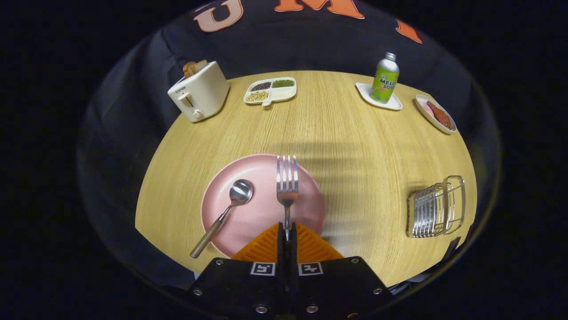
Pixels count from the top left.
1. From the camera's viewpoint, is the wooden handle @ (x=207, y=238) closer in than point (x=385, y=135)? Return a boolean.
true
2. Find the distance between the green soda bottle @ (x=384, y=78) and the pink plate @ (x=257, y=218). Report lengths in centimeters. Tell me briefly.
approx 46.1 centimetres
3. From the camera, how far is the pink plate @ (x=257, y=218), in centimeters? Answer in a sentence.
The camera is 22.1 centimetres from the pink plate @ (x=257, y=218).
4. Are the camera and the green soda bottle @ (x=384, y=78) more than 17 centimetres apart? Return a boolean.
true
